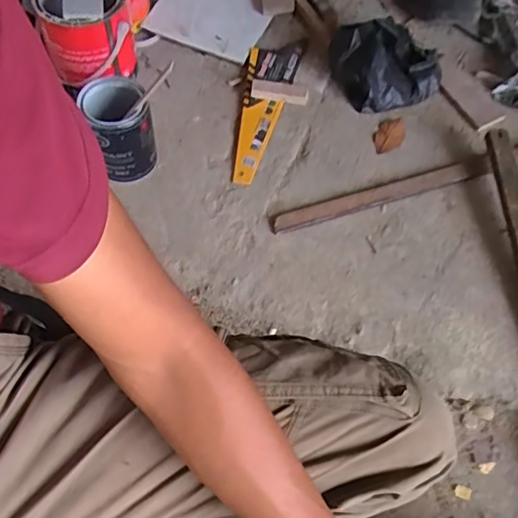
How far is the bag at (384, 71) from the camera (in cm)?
95.2
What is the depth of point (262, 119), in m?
0.95
